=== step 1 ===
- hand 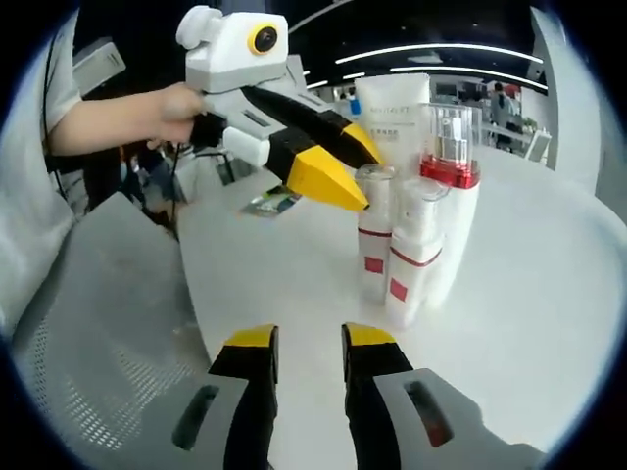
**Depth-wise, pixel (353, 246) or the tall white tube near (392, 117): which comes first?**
The tall white tube near (392, 117).

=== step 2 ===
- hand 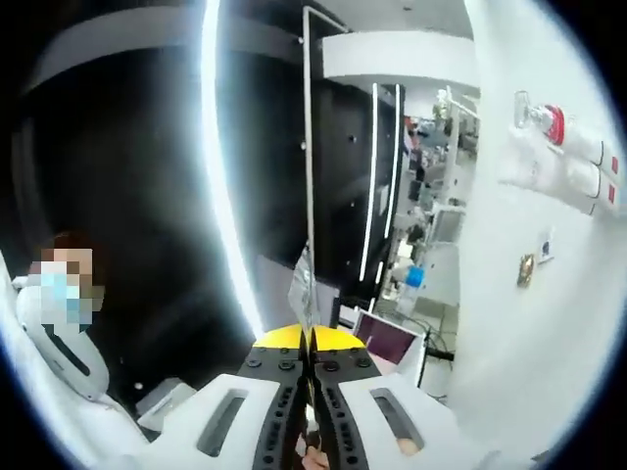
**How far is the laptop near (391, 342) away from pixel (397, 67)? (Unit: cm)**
296.5 centimetres.

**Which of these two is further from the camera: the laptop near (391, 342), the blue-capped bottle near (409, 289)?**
The blue-capped bottle.

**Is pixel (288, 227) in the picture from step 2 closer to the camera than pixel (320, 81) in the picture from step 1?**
Yes.

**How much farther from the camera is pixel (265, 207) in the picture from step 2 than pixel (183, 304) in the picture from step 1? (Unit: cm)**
240.2 centimetres.

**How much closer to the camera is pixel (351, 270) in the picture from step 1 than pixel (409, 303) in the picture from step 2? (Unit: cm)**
275.2 centimetres.

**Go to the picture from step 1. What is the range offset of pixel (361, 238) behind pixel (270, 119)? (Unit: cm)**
2.3 centimetres.

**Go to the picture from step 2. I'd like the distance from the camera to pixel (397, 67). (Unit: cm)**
184.6 centimetres.

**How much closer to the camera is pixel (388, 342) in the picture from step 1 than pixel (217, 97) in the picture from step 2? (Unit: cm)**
159.0 centimetres.

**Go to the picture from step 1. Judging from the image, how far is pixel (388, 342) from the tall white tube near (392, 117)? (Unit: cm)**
14.1 centimetres.

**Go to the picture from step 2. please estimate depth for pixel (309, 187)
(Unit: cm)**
313.5 centimetres.

